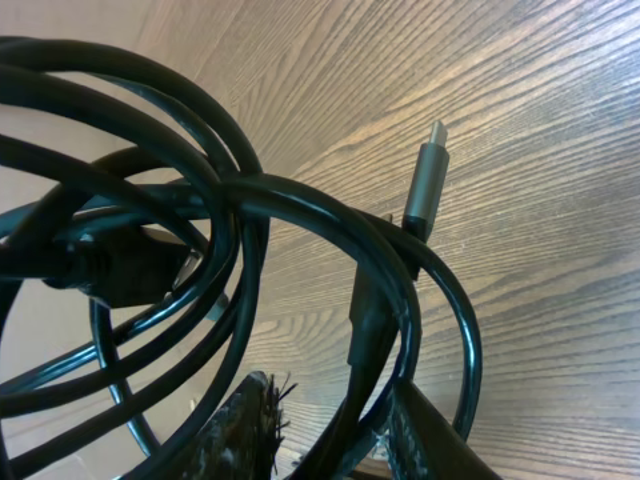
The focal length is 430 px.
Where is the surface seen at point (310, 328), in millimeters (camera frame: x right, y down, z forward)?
(-12, 111, 547)

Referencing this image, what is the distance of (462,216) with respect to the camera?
0.34 m

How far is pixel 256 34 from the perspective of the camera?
504mm

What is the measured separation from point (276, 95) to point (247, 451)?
18.83 inches

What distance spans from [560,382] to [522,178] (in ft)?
0.50

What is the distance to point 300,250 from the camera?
52.6 centimetres

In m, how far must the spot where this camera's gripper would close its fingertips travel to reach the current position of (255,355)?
0.61

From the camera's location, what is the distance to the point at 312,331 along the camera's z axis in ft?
1.78

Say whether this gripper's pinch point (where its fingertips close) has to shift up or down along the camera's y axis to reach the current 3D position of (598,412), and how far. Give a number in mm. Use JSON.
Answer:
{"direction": "down", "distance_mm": 87}

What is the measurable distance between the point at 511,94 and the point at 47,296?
3.001 feet

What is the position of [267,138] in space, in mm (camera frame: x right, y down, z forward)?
(-64, -125, 531)

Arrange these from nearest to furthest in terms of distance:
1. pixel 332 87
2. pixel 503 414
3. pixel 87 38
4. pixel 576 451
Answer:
pixel 576 451 < pixel 503 414 < pixel 332 87 < pixel 87 38

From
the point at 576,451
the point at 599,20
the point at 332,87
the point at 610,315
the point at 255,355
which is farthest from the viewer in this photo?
the point at 255,355

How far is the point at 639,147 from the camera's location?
243 mm

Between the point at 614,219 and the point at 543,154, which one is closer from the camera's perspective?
the point at 614,219

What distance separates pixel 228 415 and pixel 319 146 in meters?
0.41

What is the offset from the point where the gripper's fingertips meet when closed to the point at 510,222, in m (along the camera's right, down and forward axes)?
(0.137, -0.048, 0.219)

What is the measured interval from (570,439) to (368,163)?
280 mm

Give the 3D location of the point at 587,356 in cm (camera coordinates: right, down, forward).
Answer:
(18.6, 8.1, 29.1)

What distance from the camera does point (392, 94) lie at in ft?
1.22

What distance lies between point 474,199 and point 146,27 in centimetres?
66.7

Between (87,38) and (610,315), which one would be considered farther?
(87,38)

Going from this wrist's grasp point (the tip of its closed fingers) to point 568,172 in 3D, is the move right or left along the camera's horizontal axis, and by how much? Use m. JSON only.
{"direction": "right", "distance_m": 0.159}

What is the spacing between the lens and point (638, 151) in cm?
24.4

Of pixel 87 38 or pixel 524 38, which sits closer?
pixel 524 38

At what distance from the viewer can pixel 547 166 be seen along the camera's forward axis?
285mm

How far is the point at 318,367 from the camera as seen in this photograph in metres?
0.55
